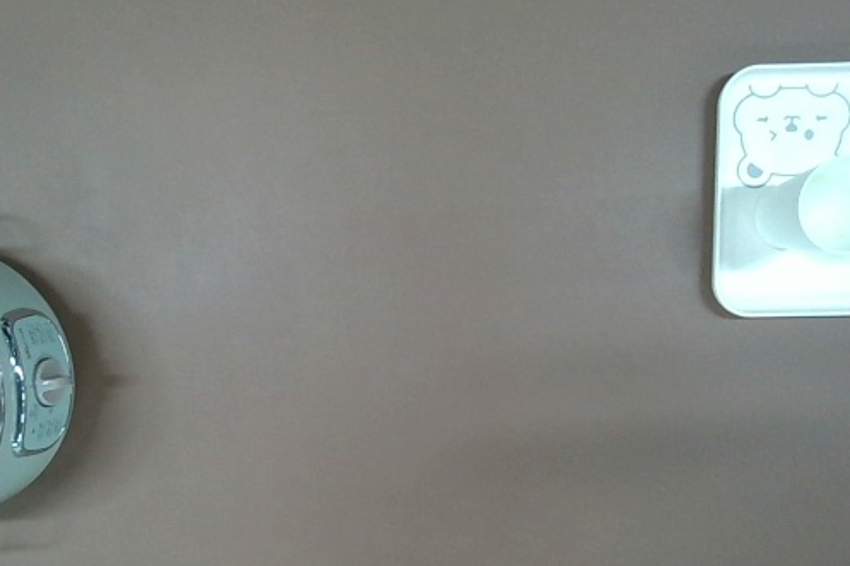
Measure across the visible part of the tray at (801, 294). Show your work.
Real size ≈ 22.2 cm
Edge pixels: (806, 64), (806, 317)
Size in pixels = 317 − 64 = 253 px
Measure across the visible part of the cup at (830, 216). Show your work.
Real size ≈ 7.0 cm
Edge pixels: (812, 172), (846, 252)
Size in pixels = √((846 − 812)² + (252 − 172)²) = 87 px
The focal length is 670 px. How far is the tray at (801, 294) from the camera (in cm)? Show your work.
Distance = focal length × real size ÷ size in pixels = 670 × 22.2 ÷ 253 = 58.8 cm
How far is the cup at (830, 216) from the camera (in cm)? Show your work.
Distance = focal length × real size ÷ size in pixels = 670 × 7.0 ÷ 87 = 53.9 cm
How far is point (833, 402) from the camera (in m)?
0.61
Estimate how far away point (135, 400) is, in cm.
63.6
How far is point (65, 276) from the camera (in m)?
0.63
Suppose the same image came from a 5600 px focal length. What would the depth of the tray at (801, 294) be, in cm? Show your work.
Distance = focal length × real size ÷ size in pixels = 5600 × 22.2 ÷ 253 = 491.4 cm
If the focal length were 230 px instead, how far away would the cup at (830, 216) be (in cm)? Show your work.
Distance = focal length × real size ÷ size in pixels = 230 × 7.0 ÷ 87 = 18.5 cm
